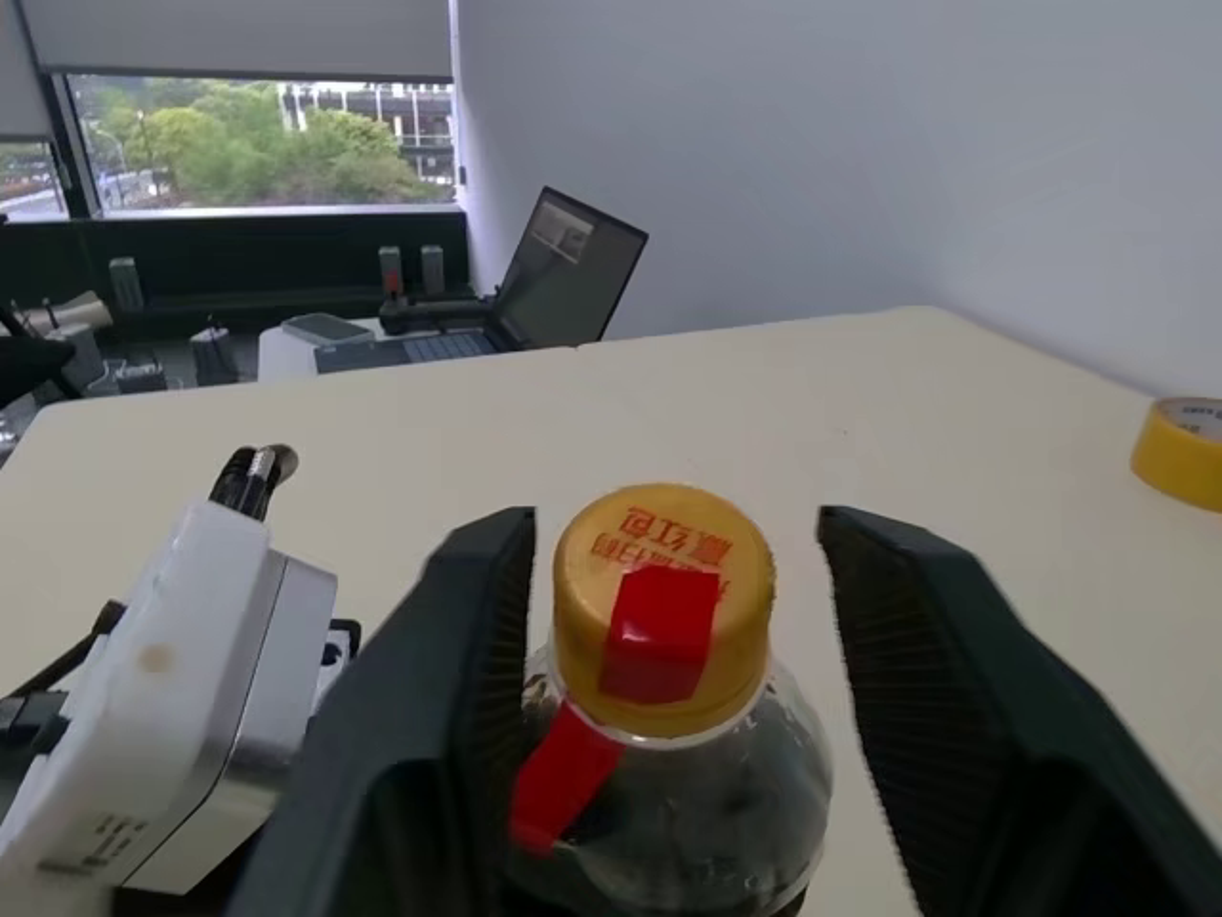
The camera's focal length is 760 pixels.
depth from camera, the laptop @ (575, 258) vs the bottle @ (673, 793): farther
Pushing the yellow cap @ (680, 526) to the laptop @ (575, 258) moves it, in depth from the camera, farther
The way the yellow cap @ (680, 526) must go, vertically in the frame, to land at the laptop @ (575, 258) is up.
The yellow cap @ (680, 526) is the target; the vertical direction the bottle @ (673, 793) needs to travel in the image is up.
